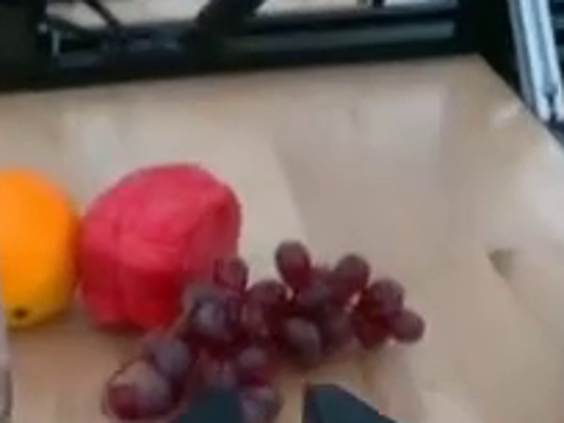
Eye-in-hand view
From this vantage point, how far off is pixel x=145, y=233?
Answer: 0.414 m.
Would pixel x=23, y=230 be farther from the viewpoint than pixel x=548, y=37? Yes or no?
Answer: No.
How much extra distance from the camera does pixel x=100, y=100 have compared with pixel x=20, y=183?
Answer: 0.232 m.
